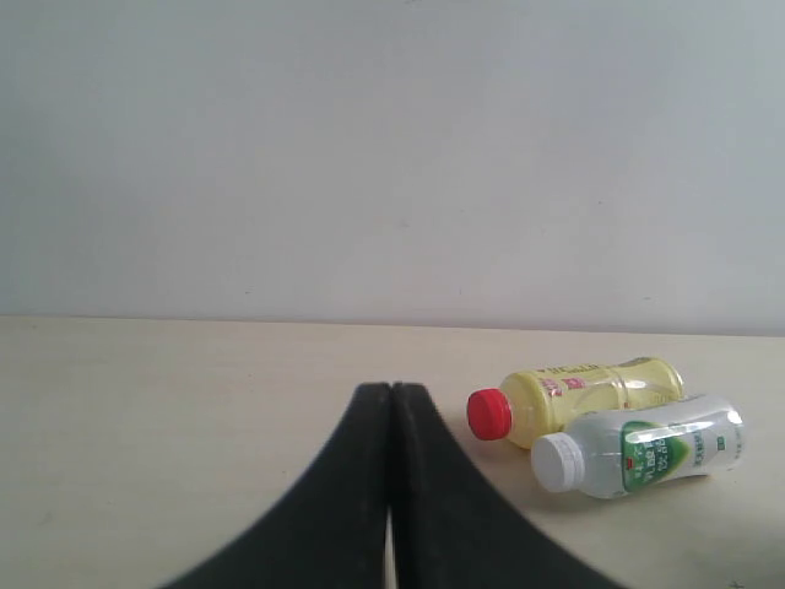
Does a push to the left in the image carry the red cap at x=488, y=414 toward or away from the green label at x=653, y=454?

Away from.

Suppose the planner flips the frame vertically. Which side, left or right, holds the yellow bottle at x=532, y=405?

Right.

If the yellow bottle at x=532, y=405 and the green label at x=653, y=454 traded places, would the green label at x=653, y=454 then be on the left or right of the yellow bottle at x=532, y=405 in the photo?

Left.

